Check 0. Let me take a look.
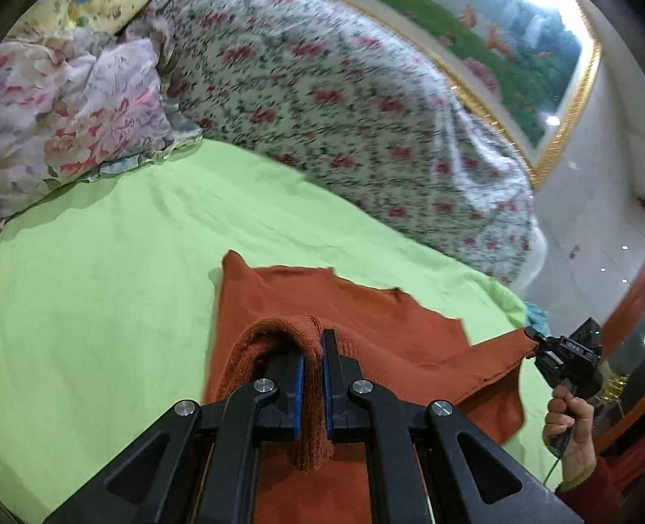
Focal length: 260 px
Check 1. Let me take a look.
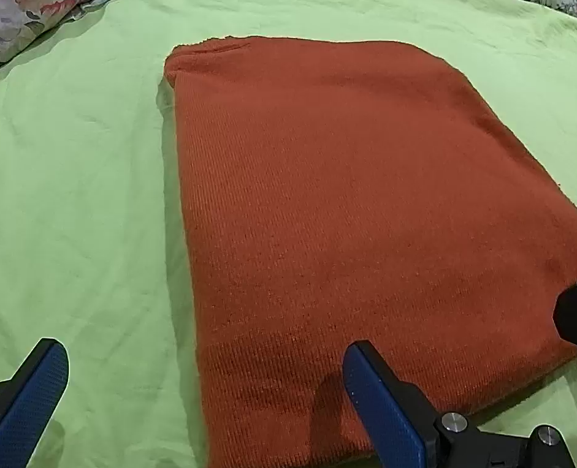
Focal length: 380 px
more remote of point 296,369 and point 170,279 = Point 170,279
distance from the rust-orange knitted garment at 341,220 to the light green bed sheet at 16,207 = 0.206 metres
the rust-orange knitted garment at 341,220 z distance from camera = 0.176 metres
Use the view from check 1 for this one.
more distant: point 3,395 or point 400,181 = Point 400,181
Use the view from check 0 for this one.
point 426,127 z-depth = 0.442 metres
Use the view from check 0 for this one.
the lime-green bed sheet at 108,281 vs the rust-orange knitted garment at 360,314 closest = The lime-green bed sheet
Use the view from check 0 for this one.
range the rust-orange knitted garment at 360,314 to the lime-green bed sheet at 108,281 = 0.329 metres
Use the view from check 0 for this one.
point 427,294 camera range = 0.505 metres
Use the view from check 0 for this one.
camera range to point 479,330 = 0.516 metres
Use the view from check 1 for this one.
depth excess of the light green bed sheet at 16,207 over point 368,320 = 0.056 metres
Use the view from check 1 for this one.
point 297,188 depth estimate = 0.188 metres
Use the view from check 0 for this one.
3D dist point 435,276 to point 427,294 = 0.113 metres
